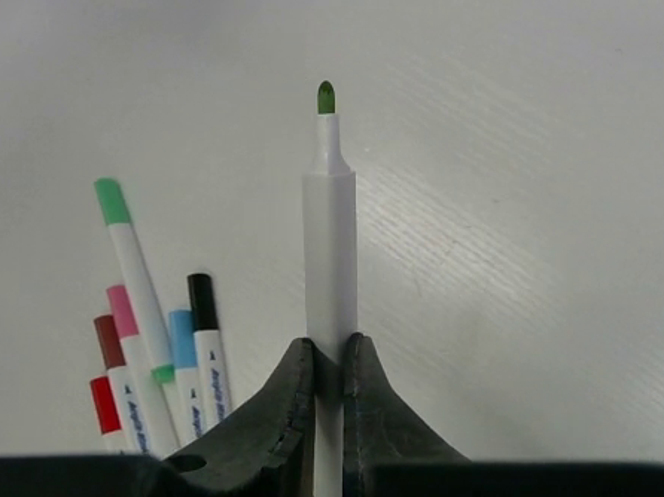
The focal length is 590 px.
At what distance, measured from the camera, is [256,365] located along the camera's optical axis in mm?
288

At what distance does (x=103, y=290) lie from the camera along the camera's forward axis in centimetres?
33.3

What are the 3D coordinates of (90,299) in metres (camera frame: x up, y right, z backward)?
(-0.029, -0.136, -0.336)

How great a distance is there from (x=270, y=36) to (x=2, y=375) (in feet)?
0.82

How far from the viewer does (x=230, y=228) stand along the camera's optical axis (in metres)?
0.31

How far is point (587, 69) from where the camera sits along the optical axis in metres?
0.26

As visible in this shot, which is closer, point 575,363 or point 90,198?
point 575,363

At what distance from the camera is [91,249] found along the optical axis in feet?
1.12

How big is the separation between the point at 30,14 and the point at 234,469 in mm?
420

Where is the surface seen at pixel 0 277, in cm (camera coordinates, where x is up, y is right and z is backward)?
(-1.8, -20.2, -36.5)

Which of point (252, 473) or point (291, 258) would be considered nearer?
point (252, 473)

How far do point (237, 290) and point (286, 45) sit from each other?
133 mm

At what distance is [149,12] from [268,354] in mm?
220

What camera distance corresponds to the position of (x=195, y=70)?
33.8 cm

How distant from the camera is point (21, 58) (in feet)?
1.30

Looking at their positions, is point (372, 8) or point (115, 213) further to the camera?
point (115, 213)

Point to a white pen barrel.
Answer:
(331, 234)

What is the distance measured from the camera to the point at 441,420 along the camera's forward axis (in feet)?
0.82
